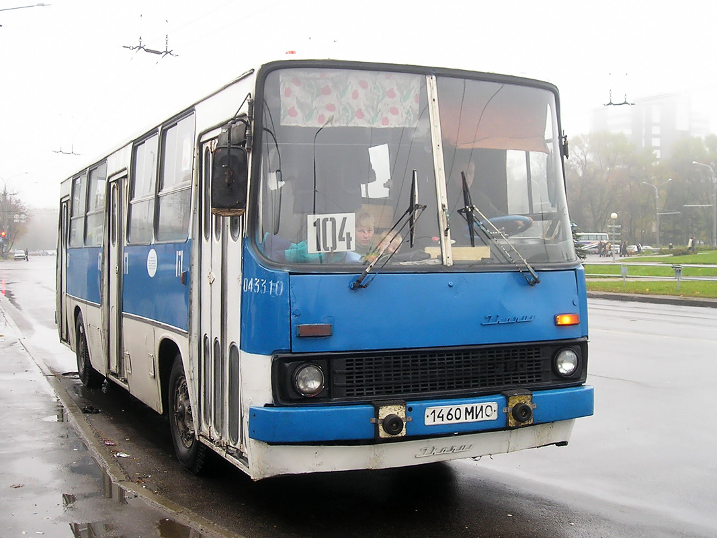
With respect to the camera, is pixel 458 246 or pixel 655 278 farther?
pixel 655 278

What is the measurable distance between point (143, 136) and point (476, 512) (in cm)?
467

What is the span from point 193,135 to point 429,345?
2630mm

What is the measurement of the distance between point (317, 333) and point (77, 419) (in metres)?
4.65

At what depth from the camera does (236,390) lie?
5.12 metres

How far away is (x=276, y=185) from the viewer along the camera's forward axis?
491cm

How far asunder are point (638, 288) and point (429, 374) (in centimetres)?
2582

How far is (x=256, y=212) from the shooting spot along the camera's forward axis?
4.92 m

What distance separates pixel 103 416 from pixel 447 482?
446 centimetres

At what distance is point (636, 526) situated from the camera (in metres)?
5.09

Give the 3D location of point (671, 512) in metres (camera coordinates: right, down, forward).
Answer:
(2.03, 1.58, 5.36)

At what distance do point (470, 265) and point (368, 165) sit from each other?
87 cm

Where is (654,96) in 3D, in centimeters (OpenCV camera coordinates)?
(1422, -829, 3971)

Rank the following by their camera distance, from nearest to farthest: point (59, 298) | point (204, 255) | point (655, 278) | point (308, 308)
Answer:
point (308, 308) → point (204, 255) → point (59, 298) → point (655, 278)

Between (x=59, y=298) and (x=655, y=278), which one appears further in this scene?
(x=655, y=278)

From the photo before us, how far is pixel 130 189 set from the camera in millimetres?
8256

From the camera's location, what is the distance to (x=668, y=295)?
2633 cm

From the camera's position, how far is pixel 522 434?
5209 millimetres

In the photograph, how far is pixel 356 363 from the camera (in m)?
4.76

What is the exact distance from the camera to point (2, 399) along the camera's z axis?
957 centimetres

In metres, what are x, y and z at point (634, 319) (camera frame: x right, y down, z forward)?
(6.34, 1.17, 19.02)

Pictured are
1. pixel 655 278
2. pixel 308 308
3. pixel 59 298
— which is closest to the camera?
pixel 308 308

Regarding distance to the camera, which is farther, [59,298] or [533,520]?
[59,298]
